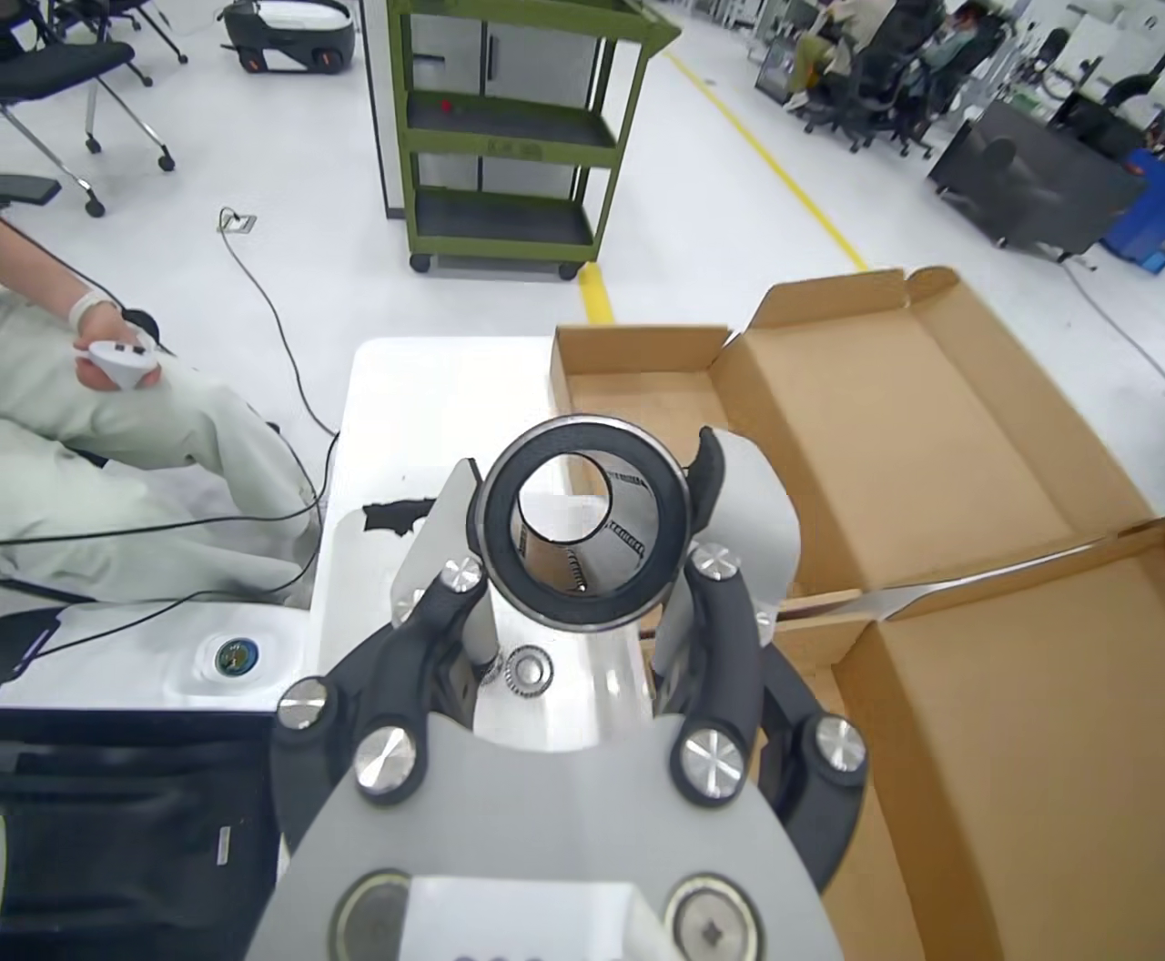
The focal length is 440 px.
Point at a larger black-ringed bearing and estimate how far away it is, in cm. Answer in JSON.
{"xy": [576, 431], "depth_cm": 10.1}
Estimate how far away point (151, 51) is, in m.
2.383
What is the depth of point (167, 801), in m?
0.490
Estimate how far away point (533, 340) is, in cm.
54.0
